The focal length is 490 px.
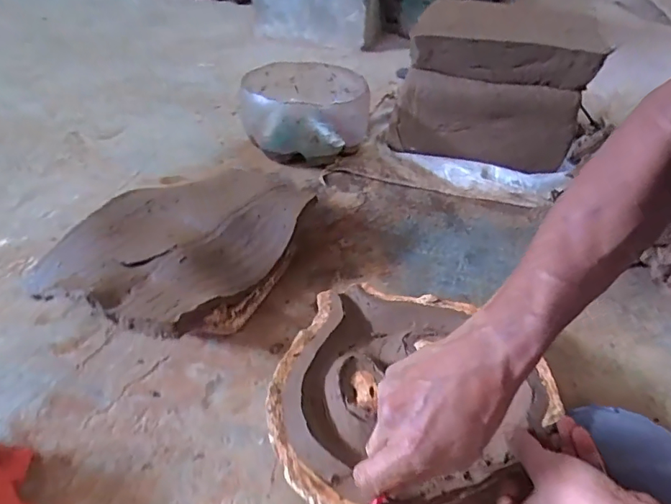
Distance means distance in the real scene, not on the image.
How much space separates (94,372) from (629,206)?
1.813ft

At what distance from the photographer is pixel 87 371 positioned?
56.1cm

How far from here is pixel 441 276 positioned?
2.304 ft

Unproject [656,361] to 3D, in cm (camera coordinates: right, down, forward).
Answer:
(39.9, 13.6, 59.4)

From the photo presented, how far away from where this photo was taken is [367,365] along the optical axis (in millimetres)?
511

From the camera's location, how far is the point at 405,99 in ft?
2.88

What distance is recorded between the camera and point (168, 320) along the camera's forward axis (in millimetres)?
516

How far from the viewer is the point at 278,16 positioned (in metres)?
1.42

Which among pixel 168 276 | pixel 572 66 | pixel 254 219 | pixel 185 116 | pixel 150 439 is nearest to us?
pixel 150 439

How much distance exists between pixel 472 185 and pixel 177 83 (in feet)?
2.53

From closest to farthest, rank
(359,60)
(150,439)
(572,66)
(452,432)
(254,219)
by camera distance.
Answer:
1. (452,432)
2. (150,439)
3. (254,219)
4. (572,66)
5. (359,60)

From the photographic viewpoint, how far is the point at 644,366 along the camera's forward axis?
591mm

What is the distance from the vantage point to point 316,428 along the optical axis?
0.46 meters

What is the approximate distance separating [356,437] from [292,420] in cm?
6.2

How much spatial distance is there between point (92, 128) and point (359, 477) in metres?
0.99

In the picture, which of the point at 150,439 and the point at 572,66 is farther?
the point at 572,66

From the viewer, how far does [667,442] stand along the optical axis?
440 millimetres

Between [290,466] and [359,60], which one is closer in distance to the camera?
[290,466]

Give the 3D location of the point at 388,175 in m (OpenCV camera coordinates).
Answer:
(0.098, -0.140, 0.895)

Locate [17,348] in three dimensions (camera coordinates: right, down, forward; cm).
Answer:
(-36.2, 11.0, 58.3)

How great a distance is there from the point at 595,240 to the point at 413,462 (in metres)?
0.21

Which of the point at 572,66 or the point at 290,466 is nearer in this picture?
the point at 290,466

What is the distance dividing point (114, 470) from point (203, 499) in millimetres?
92
